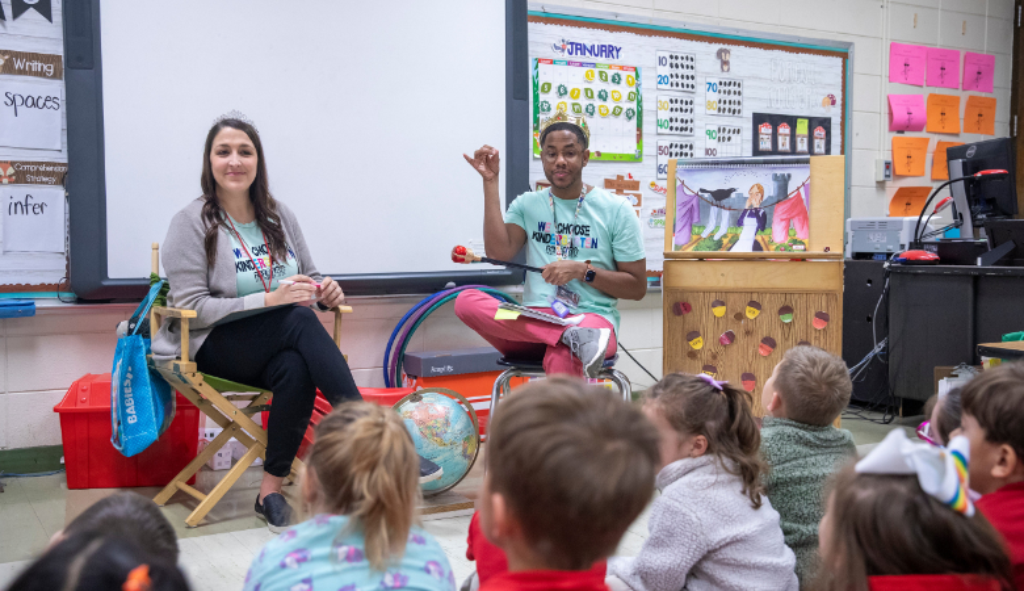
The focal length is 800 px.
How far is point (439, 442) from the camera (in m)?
2.52
